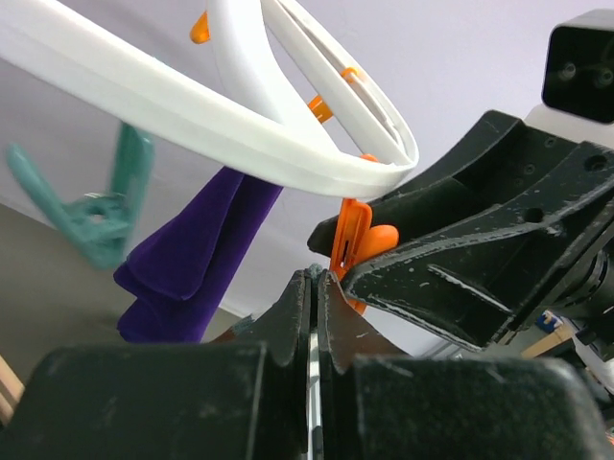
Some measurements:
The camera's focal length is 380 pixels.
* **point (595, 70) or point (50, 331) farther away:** Point (50, 331)
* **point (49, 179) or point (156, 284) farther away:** Point (49, 179)
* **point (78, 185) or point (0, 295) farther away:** Point (78, 185)
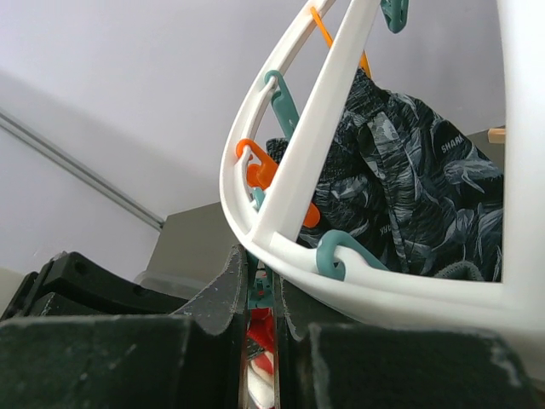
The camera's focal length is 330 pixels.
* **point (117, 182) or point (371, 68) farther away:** Point (117, 182)
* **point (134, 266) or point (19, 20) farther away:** Point (134, 266)
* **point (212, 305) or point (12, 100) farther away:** Point (12, 100)
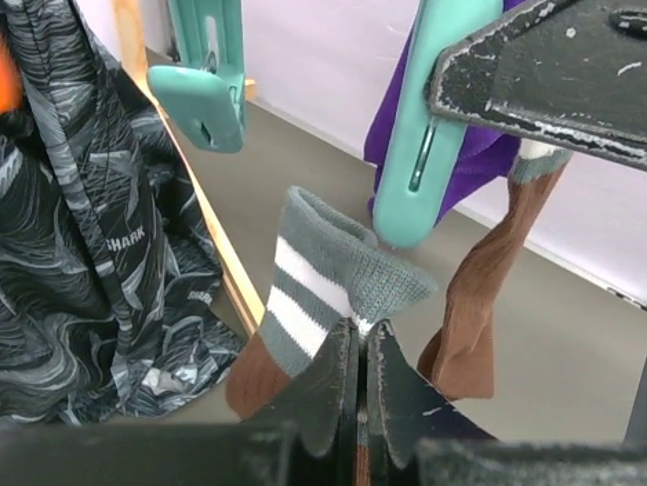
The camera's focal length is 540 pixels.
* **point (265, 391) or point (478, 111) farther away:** Point (265, 391)
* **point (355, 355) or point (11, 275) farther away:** Point (11, 275)
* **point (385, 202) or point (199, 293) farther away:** Point (199, 293)
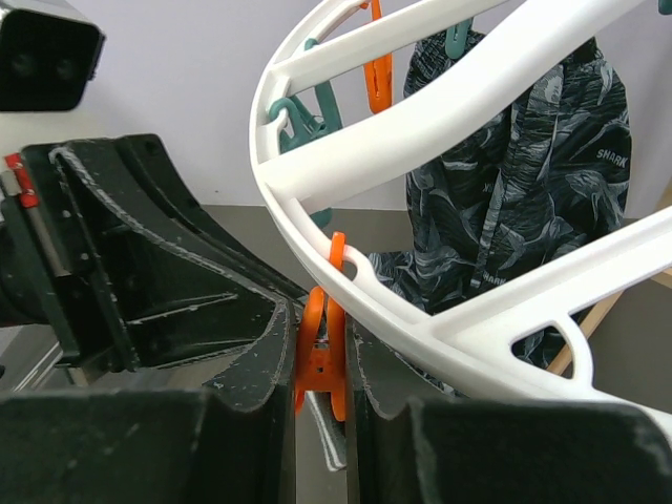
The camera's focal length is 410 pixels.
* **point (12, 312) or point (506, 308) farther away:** Point (12, 312)
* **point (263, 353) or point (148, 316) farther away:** Point (148, 316)
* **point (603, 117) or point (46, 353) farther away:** Point (46, 353)
